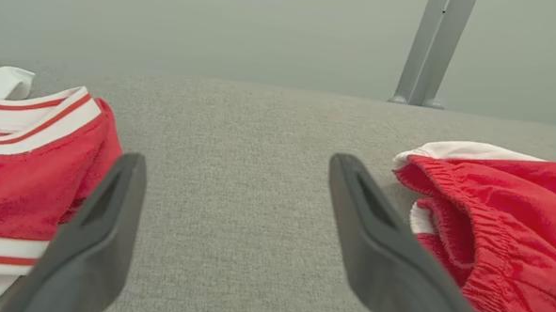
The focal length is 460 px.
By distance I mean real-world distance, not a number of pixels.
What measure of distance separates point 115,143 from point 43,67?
0.211 m

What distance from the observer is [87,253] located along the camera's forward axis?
0.245 feet

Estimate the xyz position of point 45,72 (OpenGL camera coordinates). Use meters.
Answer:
(-0.224, 0.081, -0.418)

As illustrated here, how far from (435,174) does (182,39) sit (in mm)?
566

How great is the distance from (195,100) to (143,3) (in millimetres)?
385

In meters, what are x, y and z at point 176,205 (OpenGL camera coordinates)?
(-0.064, -0.031, -0.284)

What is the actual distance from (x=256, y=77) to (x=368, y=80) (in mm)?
198

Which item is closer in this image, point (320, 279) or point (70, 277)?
point (70, 277)

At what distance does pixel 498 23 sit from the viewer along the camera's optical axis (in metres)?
0.801

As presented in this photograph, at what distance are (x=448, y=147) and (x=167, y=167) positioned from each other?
19.1 centimetres

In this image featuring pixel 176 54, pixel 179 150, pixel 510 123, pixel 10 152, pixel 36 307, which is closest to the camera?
pixel 36 307

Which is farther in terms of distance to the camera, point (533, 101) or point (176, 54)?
point (533, 101)

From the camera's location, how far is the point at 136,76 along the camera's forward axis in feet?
1.449

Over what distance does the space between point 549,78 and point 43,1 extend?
0.879 meters

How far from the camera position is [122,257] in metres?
0.084

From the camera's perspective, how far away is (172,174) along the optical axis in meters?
0.309

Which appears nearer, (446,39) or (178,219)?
(178,219)

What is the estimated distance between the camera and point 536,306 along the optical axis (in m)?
0.232

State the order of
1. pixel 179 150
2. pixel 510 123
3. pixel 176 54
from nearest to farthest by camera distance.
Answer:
pixel 179 150
pixel 510 123
pixel 176 54

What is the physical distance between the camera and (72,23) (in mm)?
717

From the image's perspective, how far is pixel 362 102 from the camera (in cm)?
48.2

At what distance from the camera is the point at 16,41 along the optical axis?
72.1 cm

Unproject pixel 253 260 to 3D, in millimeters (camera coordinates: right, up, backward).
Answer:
(-14, -59, -260)
